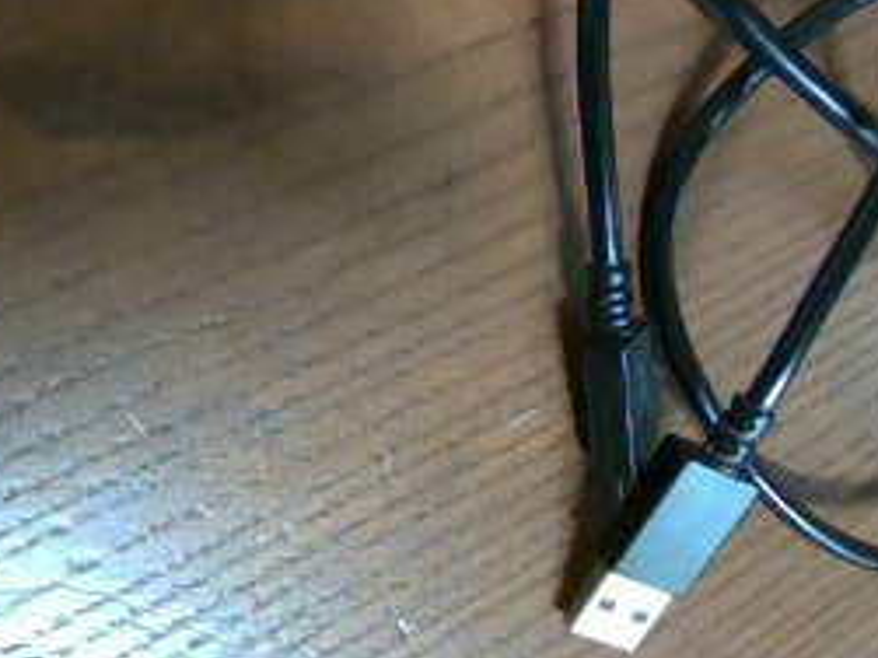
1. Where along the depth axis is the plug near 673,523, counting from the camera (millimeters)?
Around 166 millimeters.
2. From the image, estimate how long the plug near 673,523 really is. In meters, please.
I'd say 0.034 meters.
